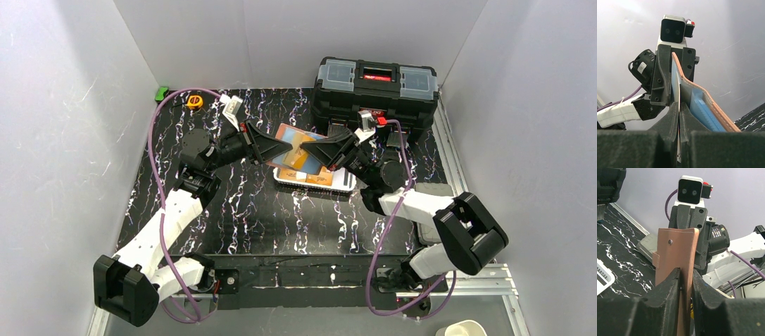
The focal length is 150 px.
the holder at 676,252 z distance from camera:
144 mm.
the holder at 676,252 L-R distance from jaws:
Left: 8 mm.
